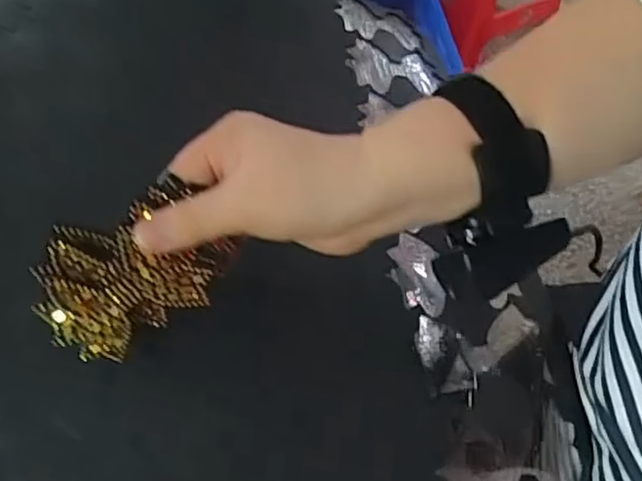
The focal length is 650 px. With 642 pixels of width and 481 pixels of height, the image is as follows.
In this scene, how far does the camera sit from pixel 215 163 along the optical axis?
0.305m

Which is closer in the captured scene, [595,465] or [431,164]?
[431,164]

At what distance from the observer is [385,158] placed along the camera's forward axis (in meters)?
0.294

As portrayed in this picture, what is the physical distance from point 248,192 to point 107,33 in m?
0.303

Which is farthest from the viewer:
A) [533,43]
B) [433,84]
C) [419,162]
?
[433,84]

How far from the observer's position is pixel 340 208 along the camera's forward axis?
0.295 meters

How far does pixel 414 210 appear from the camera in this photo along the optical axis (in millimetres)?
306

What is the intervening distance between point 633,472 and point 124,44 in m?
0.460

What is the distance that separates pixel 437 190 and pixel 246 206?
0.290 feet

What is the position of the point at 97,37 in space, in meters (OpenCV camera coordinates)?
(-0.180, -0.164, 0.523)

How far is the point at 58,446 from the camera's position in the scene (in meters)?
0.329

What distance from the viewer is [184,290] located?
0.325 meters

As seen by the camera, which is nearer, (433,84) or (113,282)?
(113,282)

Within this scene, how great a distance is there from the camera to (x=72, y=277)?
30.3 centimetres

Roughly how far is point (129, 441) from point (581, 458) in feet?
0.784

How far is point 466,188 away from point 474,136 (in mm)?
24

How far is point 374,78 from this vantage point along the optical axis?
515 mm

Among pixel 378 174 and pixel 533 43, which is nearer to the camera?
pixel 378 174

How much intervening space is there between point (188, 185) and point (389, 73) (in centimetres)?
26.3

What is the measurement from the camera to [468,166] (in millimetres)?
296

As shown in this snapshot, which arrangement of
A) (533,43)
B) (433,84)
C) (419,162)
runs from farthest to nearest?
(433,84) → (533,43) → (419,162)

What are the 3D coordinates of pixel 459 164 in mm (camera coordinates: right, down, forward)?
(63, -35, 295)

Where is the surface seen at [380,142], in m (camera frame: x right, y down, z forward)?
(0.027, -0.045, 0.299)
